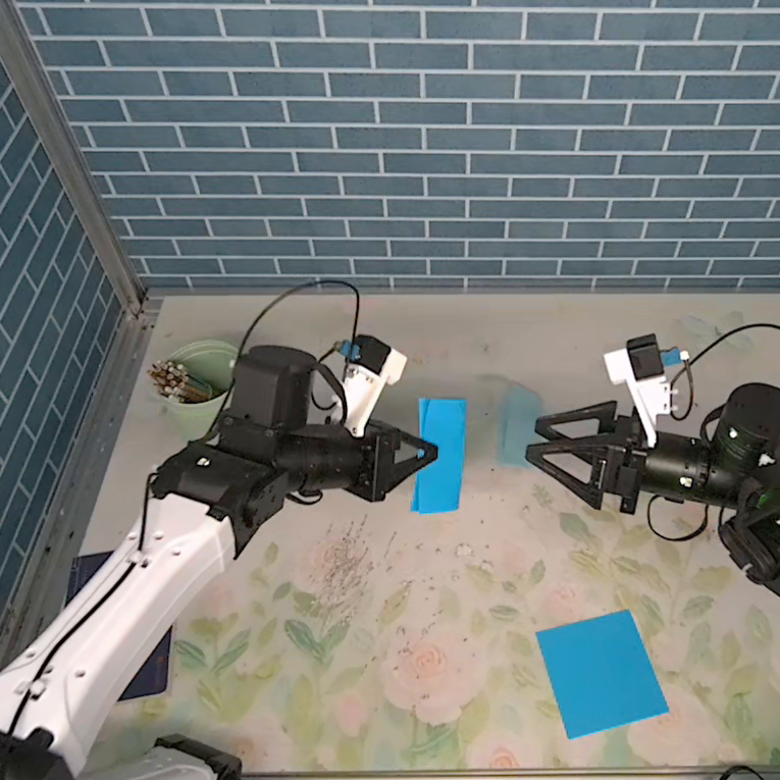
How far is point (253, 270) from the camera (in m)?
1.241
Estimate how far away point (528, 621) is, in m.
0.892
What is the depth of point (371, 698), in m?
0.833
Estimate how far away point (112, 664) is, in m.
0.450
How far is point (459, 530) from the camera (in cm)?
96.1
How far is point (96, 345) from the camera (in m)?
1.170
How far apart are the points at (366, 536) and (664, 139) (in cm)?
67.8
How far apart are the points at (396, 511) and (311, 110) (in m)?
0.548
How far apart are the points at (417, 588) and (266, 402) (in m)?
0.417
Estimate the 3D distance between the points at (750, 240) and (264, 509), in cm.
90.9
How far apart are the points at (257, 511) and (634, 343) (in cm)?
34.3
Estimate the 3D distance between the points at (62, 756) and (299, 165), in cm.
83.9
